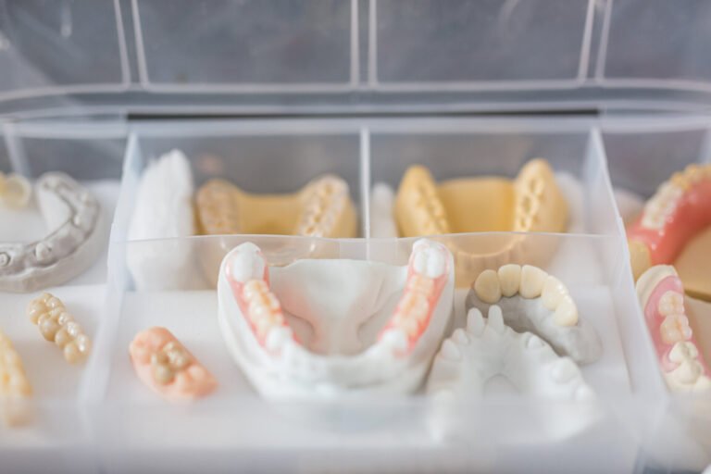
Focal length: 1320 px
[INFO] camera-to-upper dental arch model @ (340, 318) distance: 15.2 in
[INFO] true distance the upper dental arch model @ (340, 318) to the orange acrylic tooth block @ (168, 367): 2.0 in
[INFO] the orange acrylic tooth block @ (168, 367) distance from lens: 14.8 in
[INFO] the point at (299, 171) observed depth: 18.6 in
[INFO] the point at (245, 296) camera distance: 14.9 in
